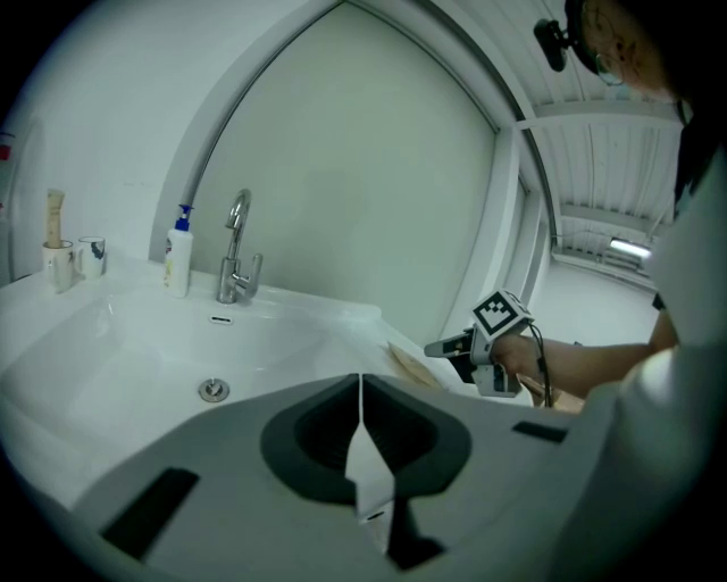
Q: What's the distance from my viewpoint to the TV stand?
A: not in the image
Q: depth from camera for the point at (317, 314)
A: 52.4 cm
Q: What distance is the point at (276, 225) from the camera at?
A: 53.9 cm
